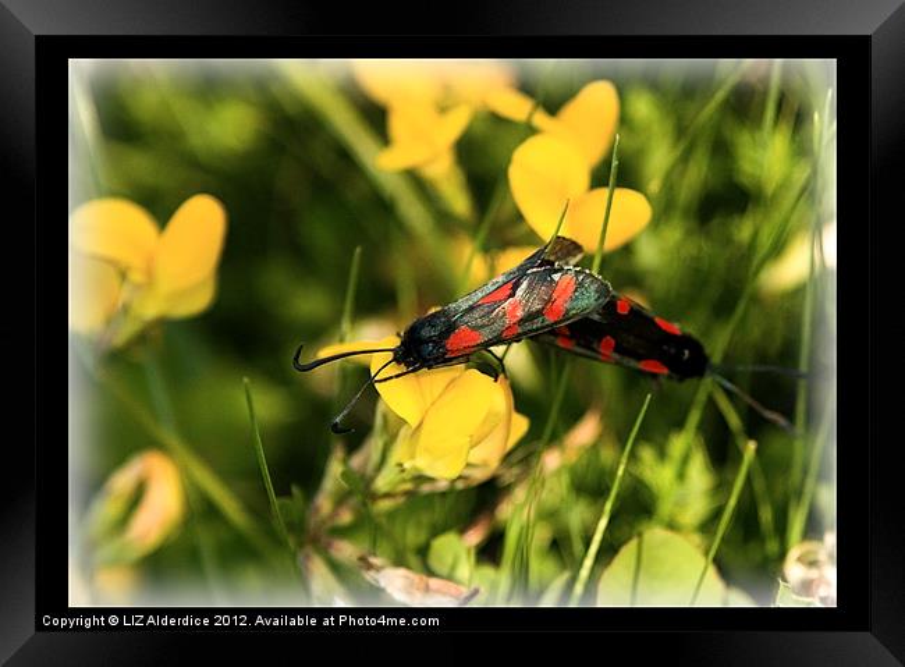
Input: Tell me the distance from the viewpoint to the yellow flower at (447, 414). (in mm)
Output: 109 millimetres
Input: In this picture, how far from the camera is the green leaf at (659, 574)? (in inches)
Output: 4.7 inches
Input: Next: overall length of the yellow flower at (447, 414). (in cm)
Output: 1.7 centimetres
